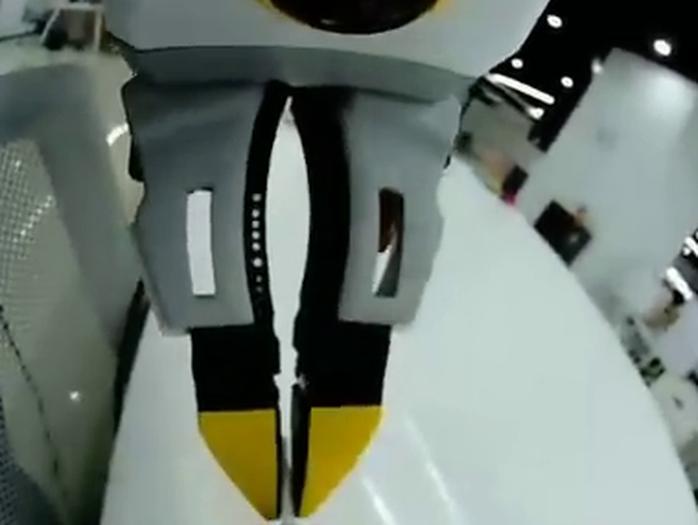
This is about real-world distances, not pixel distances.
1. From point (409,168), how far is point (220,144)?
0.048 metres
2. From point (192,408), how far is point (284,516)?
0.109 metres
3. From point (238,135), how far is point (216,210)?
0.020 metres
4. Estimate depth: point (238,135).
0.090 metres
5. Work out how far point (192,408) is from the camera's viewpoint.
0.196 metres
6. I need to know which of point (284,516) and point (220,144) is farther from the camera.
Point (284,516)
7. How far is point (216,210) from where the picture was taken?
0.093 metres
